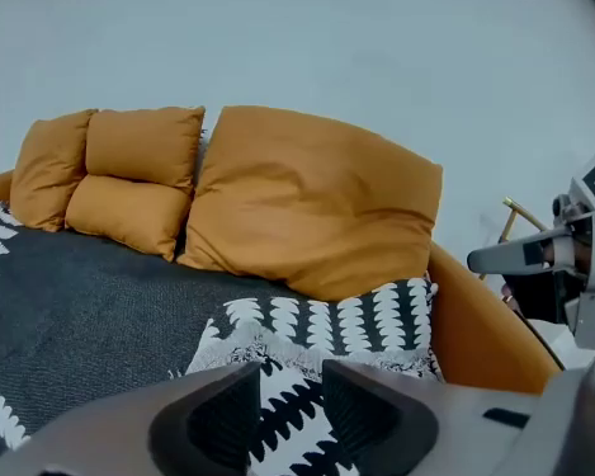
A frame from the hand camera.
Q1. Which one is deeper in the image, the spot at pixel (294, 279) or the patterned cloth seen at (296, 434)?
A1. The spot at pixel (294, 279).

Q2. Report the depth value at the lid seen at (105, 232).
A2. I'd need a view that shows the lid, and this one doesn't.

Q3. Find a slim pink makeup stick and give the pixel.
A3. This photo doesn't show any slim pink makeup stick.

